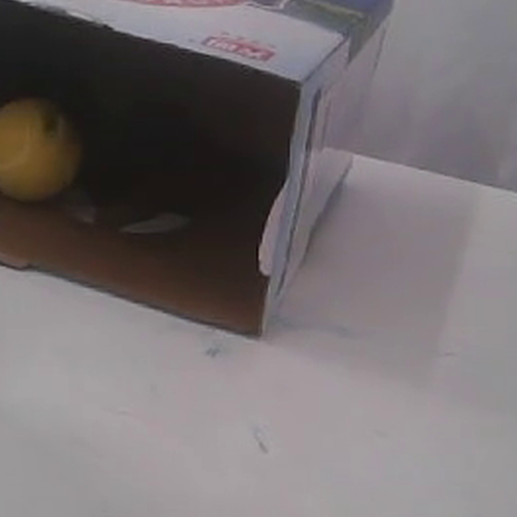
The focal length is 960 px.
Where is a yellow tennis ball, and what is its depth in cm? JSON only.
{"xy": [28, 145], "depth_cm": 53.4}
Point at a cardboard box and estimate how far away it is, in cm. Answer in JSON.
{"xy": [212, 69], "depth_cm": 43.8}
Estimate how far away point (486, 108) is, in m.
0.735
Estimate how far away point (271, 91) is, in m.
0.425
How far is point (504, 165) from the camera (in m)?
0.749
